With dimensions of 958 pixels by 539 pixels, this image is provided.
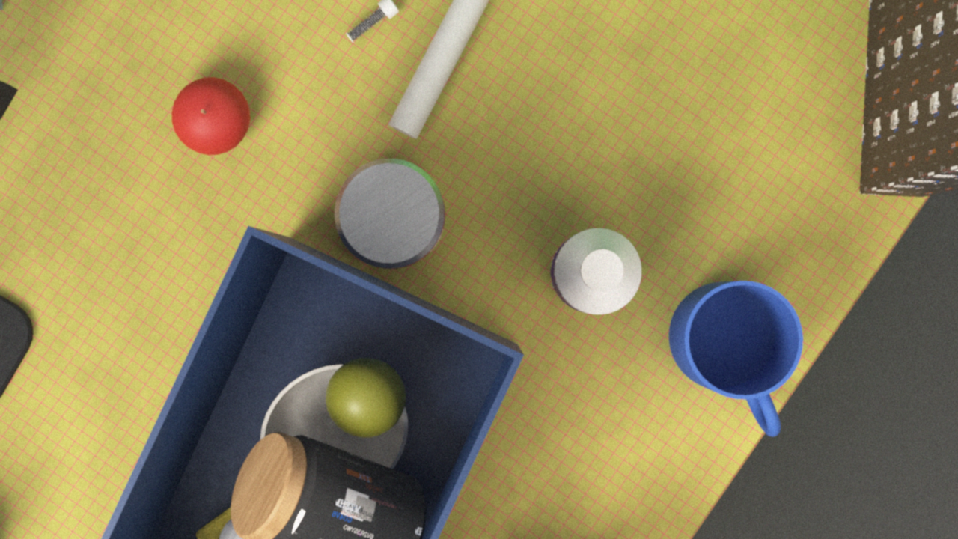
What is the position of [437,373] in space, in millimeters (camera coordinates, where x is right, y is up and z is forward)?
(-33, -82, 1287)

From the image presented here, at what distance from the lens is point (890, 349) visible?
6.595 ft

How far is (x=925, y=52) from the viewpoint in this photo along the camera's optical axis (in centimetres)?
111.3

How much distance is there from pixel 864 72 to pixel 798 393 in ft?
2.58

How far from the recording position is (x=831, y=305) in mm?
1289

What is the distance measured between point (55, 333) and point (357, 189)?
0.881 ft

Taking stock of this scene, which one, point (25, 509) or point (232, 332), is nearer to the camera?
point (232, 332)

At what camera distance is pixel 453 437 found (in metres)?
1.29

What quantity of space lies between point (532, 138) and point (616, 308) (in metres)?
0.17

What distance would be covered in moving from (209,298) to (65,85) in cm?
20.4

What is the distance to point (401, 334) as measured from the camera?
1287mm

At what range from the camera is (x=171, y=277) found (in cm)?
129.2

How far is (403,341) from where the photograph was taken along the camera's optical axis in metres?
1.29

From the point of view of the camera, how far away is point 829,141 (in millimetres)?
1291

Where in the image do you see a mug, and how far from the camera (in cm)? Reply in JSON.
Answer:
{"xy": [738, 343], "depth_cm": 128.5}

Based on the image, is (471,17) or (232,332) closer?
(232,332)

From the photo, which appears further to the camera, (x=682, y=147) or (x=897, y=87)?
(x=682, y=147)

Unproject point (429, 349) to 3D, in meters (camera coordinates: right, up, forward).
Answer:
(-0.039, -0.063, 1.287)

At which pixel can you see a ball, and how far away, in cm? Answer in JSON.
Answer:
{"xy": [365, 397], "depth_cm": 116.5}
